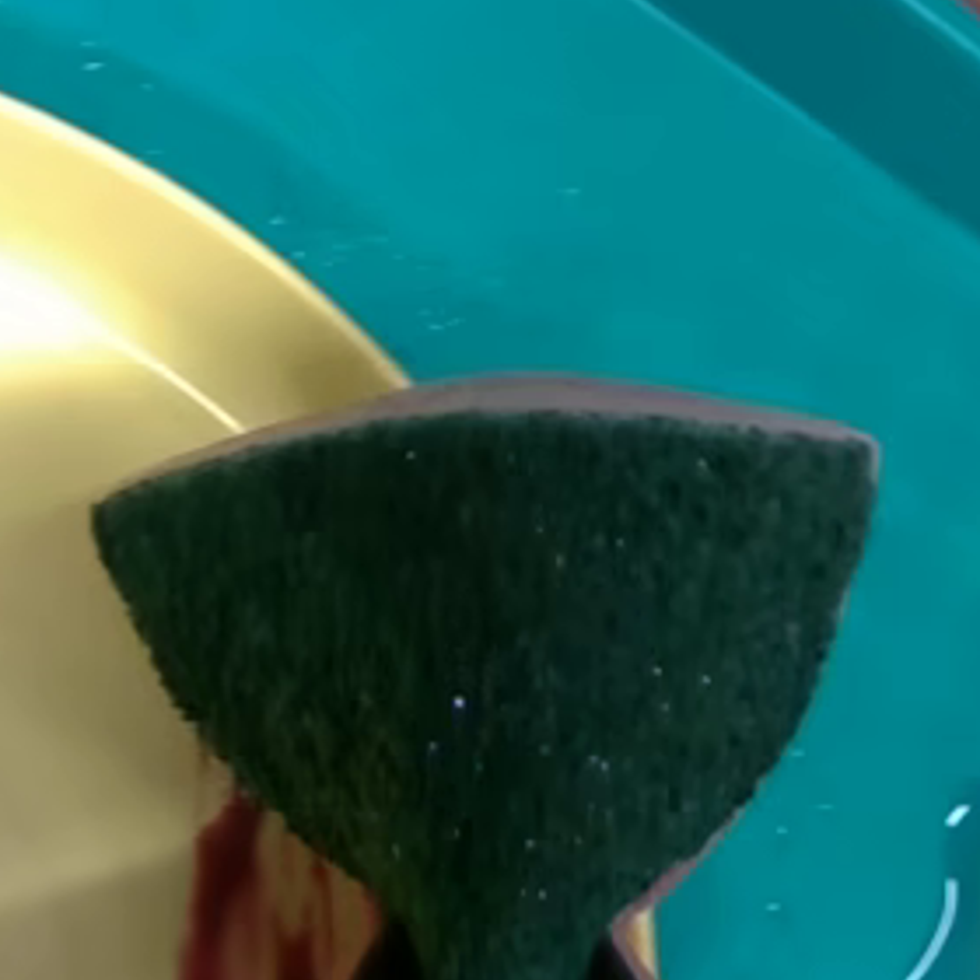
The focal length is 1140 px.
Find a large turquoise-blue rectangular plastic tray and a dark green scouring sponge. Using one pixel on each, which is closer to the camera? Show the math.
Large turquoise-blue rectangular plastic tray: at (628, 145), depth ≈ 14.5 cm
Dark green scouring sponge: at (481, 586), depth ≈ 7.2 cm
Compare the depths: 7.2 < 14.5
Closer: dark green scouring sponge
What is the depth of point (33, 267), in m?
0.114
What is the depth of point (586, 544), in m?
0.073
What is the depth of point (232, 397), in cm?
11.9
